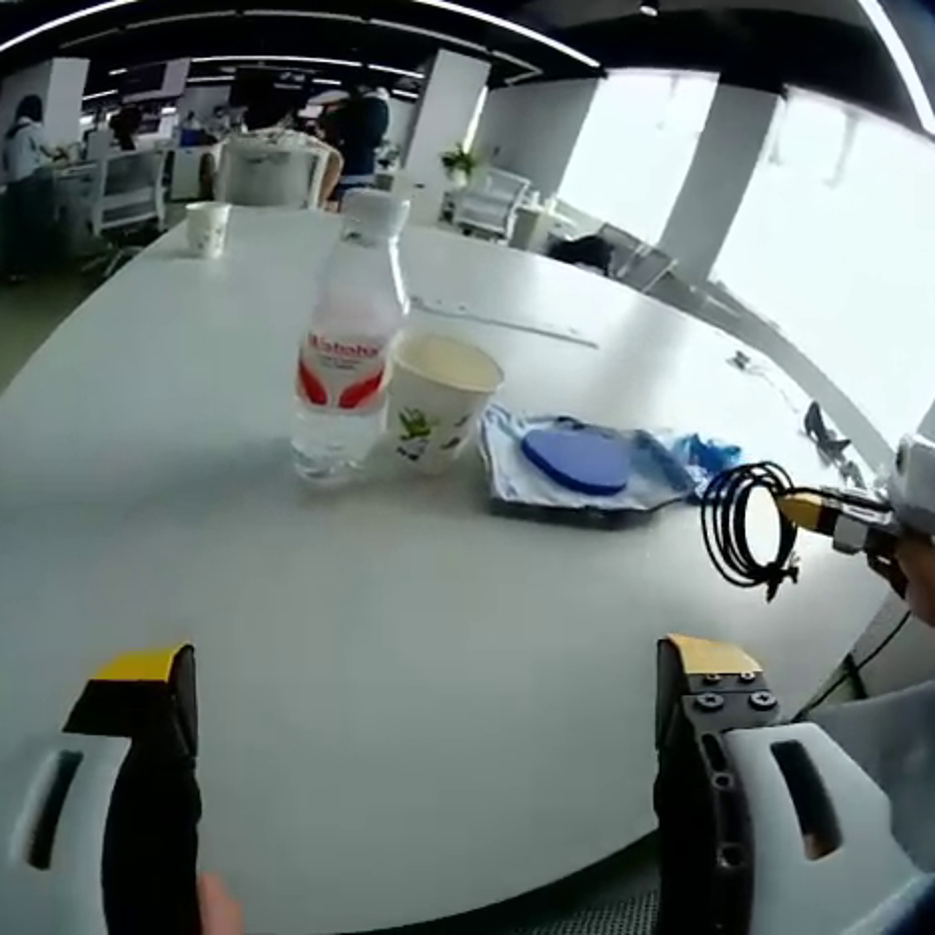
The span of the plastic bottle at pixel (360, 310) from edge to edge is 4.1 cm.
